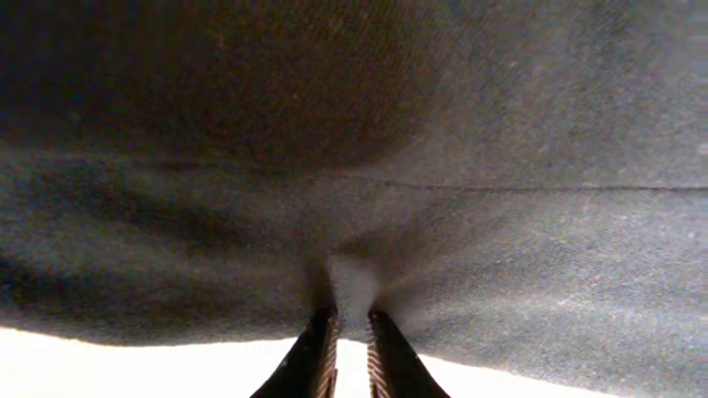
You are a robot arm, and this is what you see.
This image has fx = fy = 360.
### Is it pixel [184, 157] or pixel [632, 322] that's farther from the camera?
Pixel [632, 322].

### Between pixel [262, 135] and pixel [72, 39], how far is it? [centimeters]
About 3.2 centimetres.

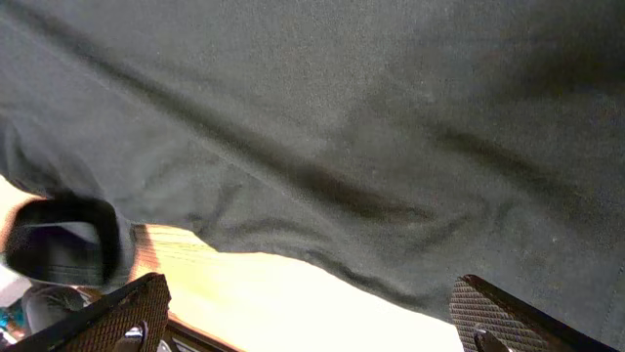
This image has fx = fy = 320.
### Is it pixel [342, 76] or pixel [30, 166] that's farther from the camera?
Pixel [30, 166].

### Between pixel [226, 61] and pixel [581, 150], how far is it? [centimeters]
About 17.2 centimetres.

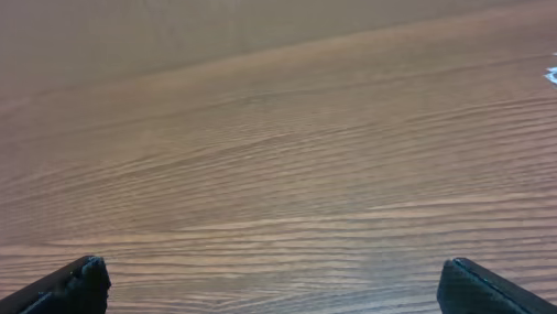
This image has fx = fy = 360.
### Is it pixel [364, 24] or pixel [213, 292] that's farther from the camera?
Pixel [364, 24].

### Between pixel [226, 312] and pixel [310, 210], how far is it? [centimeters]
About 10.8 centimetres.

